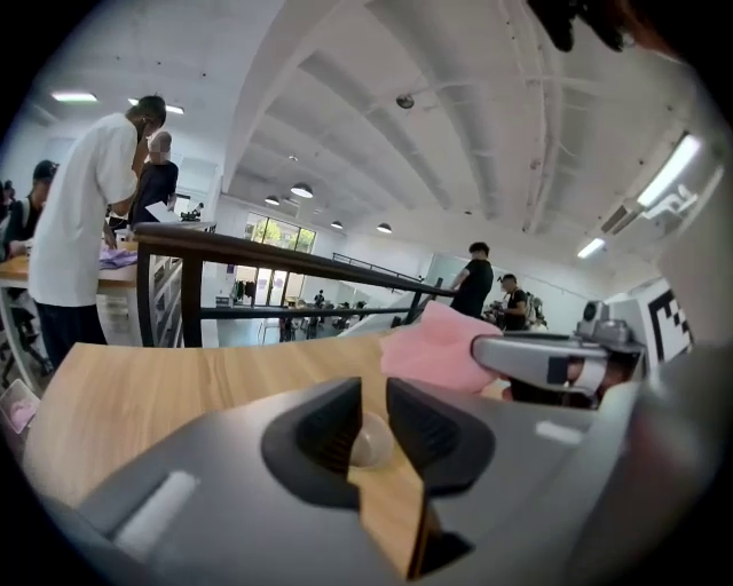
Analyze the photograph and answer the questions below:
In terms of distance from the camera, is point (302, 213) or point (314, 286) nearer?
point (302, 213)

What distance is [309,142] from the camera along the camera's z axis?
346.7cm

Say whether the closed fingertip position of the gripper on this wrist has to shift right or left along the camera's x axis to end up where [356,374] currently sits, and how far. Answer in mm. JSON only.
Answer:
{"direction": "left", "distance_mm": 50}

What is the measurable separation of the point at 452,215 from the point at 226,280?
30.516 feet

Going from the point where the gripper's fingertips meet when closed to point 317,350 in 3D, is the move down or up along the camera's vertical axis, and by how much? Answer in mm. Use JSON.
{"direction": "down", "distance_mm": 132}

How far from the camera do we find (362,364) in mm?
529

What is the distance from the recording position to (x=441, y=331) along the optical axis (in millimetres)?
163

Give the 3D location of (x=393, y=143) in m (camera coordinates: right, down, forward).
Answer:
(0.477, -3.252, 3.051)

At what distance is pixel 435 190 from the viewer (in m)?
4.63

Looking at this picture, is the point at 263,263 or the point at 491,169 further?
the point at 491,169

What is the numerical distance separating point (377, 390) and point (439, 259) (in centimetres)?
640.4

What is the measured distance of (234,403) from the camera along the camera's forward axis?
241 mm

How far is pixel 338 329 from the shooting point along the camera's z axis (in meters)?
7.53

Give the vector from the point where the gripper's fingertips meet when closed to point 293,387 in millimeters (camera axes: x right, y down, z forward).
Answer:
(-184, 161, 233)

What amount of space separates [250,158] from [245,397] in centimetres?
701.3

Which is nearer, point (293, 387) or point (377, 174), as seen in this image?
point (293, 387)

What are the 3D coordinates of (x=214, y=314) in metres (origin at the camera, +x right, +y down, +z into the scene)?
(-0.516, 0.071, 0.452)

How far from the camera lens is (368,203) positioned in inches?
257.21

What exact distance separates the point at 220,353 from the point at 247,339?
20.239 feet

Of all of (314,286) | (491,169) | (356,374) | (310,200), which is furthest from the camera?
(314,286)

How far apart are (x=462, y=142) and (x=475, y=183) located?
4.258 ft

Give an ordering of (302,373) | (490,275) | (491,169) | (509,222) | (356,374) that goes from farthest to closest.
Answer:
(509,222) → (491,169) → (490,275) → (356,374) → (302,373)

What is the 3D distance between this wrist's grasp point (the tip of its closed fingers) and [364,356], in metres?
0.50

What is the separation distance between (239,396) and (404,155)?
4766 mm

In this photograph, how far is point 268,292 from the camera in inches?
309.65

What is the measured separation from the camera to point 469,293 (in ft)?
6.70

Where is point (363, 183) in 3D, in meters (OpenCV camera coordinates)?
(-0.269, -3.784, 5.391)
